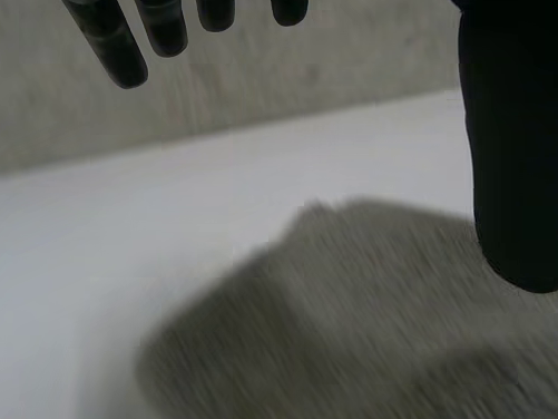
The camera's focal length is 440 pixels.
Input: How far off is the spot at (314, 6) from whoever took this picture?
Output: approx. 68.0 cm
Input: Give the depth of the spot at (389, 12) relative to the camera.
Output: approx. 72.9 cm
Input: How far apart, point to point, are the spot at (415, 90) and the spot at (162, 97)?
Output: approx. 45.8 cm
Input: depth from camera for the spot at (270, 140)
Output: approx. 64.9 cm
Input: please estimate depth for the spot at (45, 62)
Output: approx. 58.3 cm
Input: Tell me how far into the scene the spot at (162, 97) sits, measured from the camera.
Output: approx. 64.7 cm
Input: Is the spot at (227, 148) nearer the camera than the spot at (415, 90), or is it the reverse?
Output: the spot at (227, 148)
